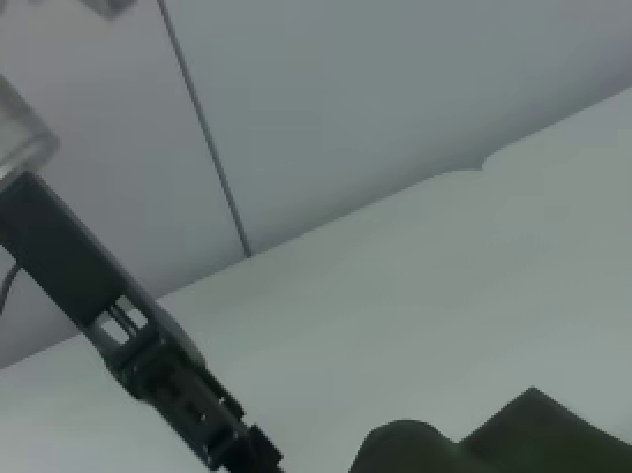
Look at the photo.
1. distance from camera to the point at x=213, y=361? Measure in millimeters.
763 mm
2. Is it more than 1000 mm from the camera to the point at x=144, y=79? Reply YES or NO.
NO
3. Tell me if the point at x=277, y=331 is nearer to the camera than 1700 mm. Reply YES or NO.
YES
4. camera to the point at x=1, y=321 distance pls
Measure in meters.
0.864 m
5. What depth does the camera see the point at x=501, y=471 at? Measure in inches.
22.1 in
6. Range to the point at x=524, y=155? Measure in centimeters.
91.0 cm
